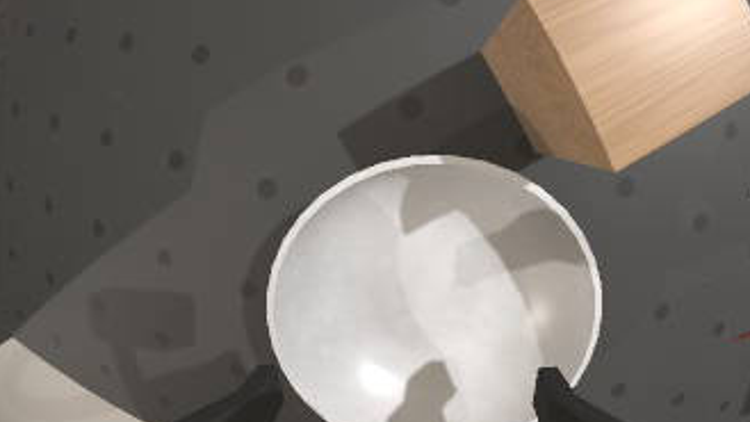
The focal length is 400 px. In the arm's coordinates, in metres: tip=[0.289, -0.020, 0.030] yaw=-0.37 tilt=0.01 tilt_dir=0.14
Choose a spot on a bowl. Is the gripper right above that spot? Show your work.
Bowl: pixel (431, 302)
Where the gripper would land: (410, 326)
Error right in the image ≈ 0.011 m
Error up in the image ≈ 0.013 m
Image right, in the arm's axes = (cos(yaw), sin(yaw)) = (cos(-0.37), sin(-0.37)) = (0.932, -0.362)
Image up, in the arm's axes = (-sin(yaw), cos(yaw)) = (0.362, 0.932)
Move = error right × image right + error up × image up = 0.011 × (0.932, -0.362) + 0.013 × (0.362, 0.932) = (0.015, 0.008) m
New position = tip + move = (0.289, -0.020) + (0.015, 0.008) = (0.304, -0.012) m
Distance to move = √(0.015² + 0.008²) = 0.017 m
Lined up (within 0.02 m)? 0.017 < 0.02, so yes
